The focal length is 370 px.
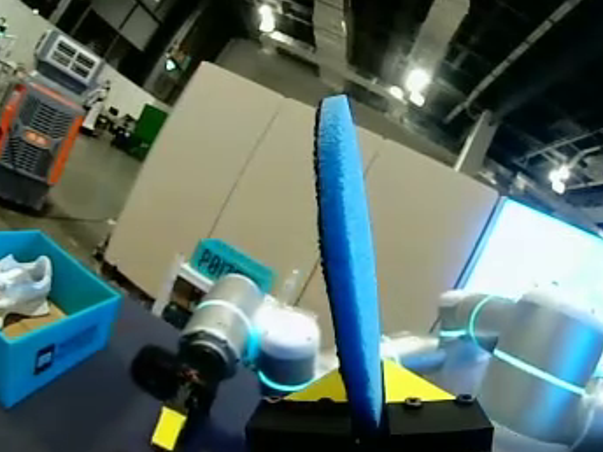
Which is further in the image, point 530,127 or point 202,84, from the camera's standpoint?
point 530,127

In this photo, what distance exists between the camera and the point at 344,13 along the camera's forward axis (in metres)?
5.32

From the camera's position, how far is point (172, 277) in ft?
6.06

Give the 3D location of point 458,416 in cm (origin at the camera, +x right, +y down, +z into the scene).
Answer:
(3.5, 4.6, 7.5)

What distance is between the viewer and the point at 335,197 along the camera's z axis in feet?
0.24

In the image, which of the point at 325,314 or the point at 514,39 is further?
the point at 514,39

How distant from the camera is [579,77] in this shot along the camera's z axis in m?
3.78

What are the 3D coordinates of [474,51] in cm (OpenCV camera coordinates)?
(253.3, -269.9, 476.2)

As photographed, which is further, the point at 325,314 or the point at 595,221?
the point at 595,221

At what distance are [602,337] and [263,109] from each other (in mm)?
2497

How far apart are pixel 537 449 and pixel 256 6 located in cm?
777.5

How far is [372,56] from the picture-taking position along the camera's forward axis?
647.9 centimetres

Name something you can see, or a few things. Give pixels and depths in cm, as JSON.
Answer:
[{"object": "insole", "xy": [344, 246], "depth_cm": 7.4}]

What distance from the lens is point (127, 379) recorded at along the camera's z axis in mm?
699

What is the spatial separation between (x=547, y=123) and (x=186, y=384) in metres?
6.63

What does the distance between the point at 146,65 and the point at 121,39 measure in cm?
87.7

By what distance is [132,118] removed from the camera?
6.59 meters

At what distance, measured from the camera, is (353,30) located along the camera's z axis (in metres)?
5.99
